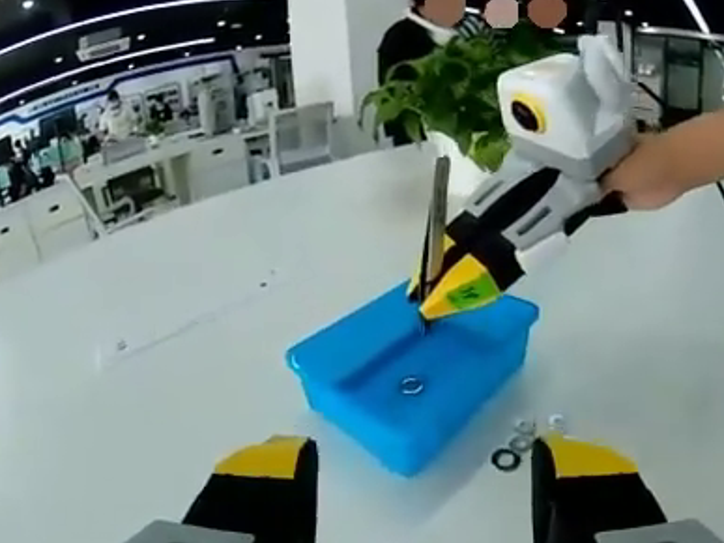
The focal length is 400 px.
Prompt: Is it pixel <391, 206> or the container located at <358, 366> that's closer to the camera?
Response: container located at <358, 366>

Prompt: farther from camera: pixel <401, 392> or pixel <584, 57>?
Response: pixel <401, 392>

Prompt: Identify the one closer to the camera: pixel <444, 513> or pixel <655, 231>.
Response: pixel <444, 513>

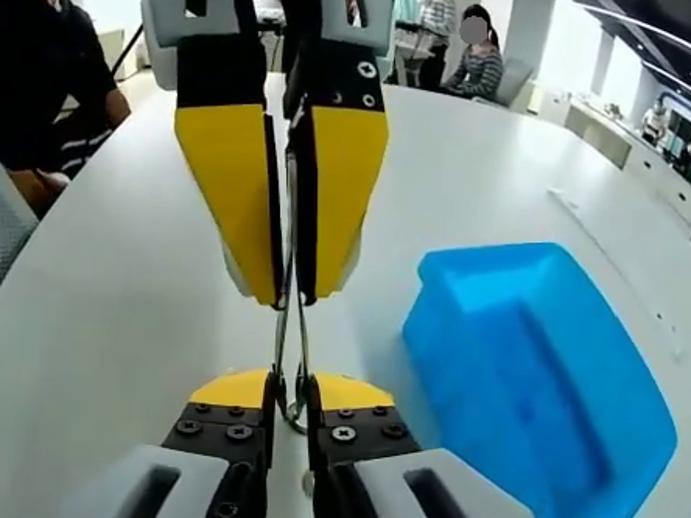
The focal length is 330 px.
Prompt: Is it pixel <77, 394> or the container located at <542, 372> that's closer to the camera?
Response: pixel <77, 394>

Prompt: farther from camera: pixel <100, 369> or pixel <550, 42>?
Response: pixel <550, 42>

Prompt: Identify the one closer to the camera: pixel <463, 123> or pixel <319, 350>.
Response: pixel <319, 350>

